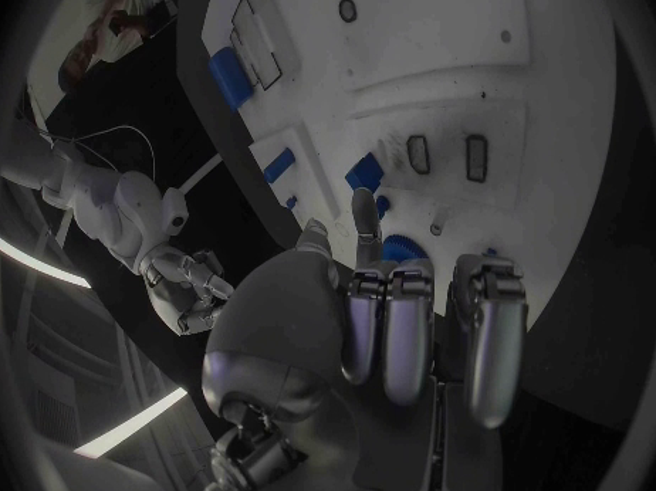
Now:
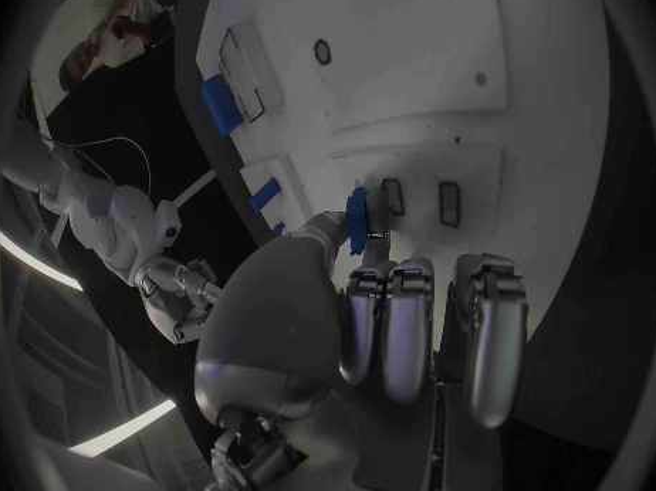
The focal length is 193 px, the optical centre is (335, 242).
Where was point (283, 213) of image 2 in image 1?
[296, 186]
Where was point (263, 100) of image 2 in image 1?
[280, 63]
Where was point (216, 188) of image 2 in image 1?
[223, 170]
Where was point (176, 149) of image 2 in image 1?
[179, 138]
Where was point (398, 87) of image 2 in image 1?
[426, 42]
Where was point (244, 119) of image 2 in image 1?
[257, 89]
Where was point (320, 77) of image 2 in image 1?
[344, 35]
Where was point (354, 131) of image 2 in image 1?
[377, 90]
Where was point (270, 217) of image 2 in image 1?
[282, 192]
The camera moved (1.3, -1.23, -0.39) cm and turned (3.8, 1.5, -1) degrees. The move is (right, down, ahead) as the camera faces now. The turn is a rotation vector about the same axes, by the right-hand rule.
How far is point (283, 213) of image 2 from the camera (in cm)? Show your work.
Match in image 1: (296, 186)
Lens distortion: too large to triangulate
Depth ≈ 23.9 cm
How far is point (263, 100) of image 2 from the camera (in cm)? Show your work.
Match in image 1: (280, 63)
Lens distortion: too large to triangulate
Depth ≈ 12.7 cm
